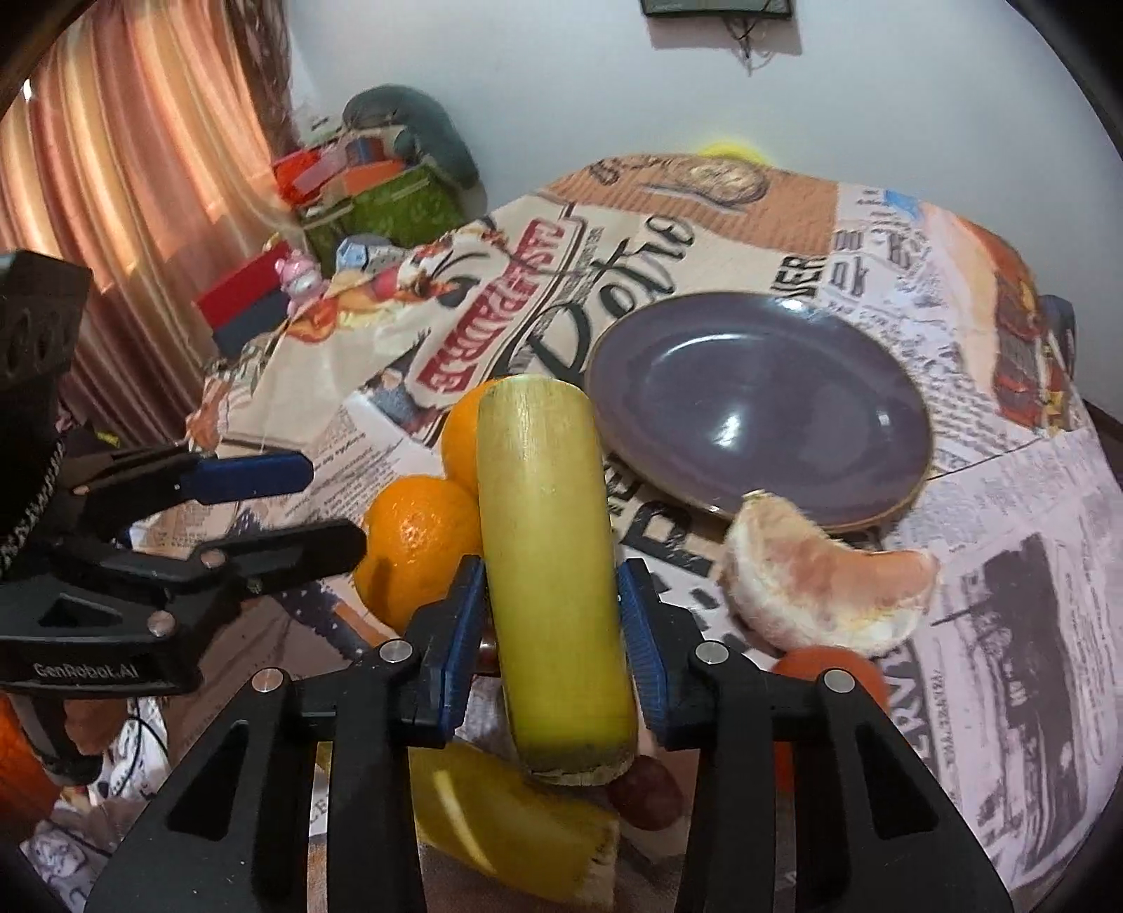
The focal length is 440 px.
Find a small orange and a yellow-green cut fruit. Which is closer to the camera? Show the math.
Small orange: pixel (422, 521), depth: about 14.5 cm
Yellow-green cut fruit: pixel (544, 505), depth: about 10.5 cm
Comparison: 10.5 < 14.5
Closer to the camera: yellow-green cut fruit
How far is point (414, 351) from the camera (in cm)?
28.2
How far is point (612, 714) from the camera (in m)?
0.09
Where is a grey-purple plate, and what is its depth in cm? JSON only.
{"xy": [723, 394], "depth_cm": 21.8}
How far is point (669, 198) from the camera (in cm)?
39.2
